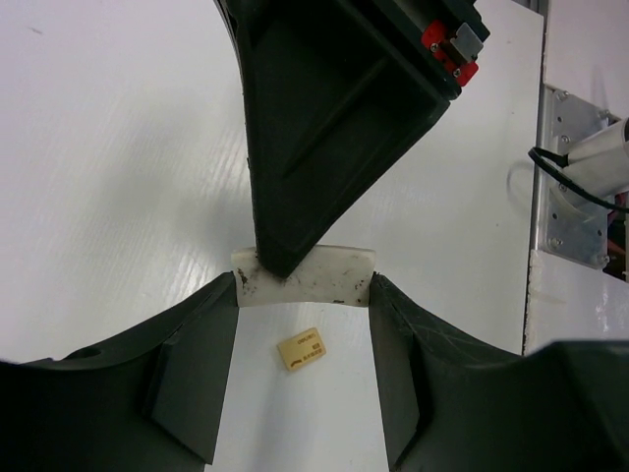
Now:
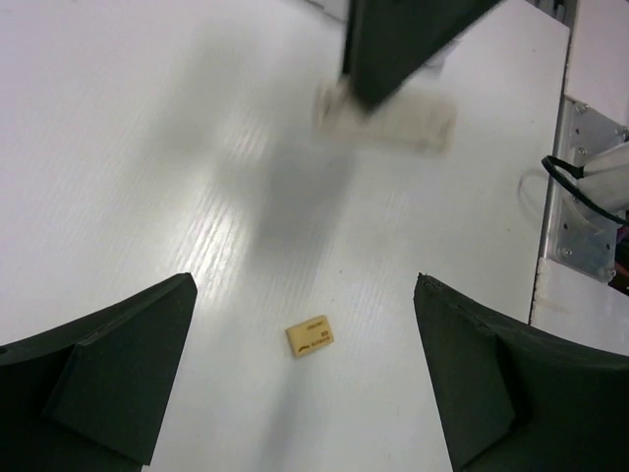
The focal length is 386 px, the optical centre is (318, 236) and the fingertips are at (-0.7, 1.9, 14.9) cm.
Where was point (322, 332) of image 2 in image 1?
[313, 345]
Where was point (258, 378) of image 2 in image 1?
[252, 395]
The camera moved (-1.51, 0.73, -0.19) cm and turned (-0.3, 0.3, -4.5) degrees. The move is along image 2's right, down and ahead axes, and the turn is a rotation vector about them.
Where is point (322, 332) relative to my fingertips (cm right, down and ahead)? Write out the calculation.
In image 1: (313, 345)
Lens distortion: small
With the camera's turn undone = (313, 345) rotated by (0.3, -0.3, 4.5) degrees = (303, 342)
Disparity in x = 303 - 322 = -19 px
Pixels from centre = 303 - 318 = -15 px
Depth = (focal length · move right - pixels from centre · move ahead) / disparity = (386 · (-1.51) - (-15) · (-0.19)) / (-19) = (-582.86 - 2.85) / (-19) = -585.71 / (-19) = 30.8 cm
Right of the camera = (x - centre x) · depth / focal length = (322 - 318) · 30.8 / 386 = 0.3 cm
Down from the camera = (y - centre y) · depth / focal length = (332 - 236) · 30.8 / 386 = 7.7 cm
From the fingertips = (right, down, depth) - fingertips = (0.3, 7.7, 30.8) - (-0.7, 1.9, 14.9) = (1.0, 5.8, 15.9) cm
Between the fingers? no
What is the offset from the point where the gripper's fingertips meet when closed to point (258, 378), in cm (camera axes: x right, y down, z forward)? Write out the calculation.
In image 1: (252, 395)
Lens distortion: small, but the parallax is too slight for a reliable depth
Depth by eye ≈ 28.9 cm
Right of the camera = (x - centre x) · depth / focal length = (258 - 318) · 28.9 / 386 = -4.5 cm
Down from the camera = (y - centre y) · depth / focal length = (378 - 236) · 28.9 / 386 = 10.6 cm
From the fingertips = (right, down, depth) - fingertips = (-4.5, 10.6, 28.9) - (-0.7, 1.9, 14.9) = (-3.8, 8.7, 14.0) cm
Between the fingers? no
